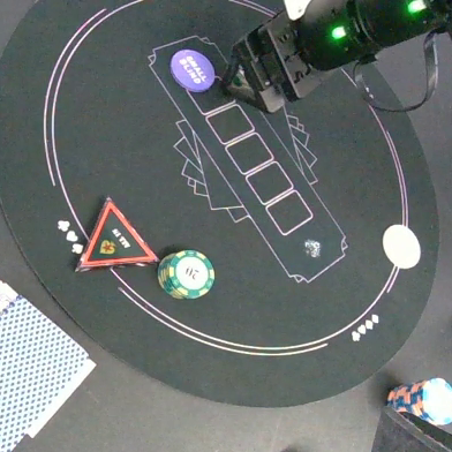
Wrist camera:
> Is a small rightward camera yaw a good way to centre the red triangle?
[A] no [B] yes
A
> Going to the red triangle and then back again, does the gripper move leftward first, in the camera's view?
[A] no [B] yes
B
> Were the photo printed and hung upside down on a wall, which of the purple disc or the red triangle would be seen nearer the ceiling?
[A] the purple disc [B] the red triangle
B
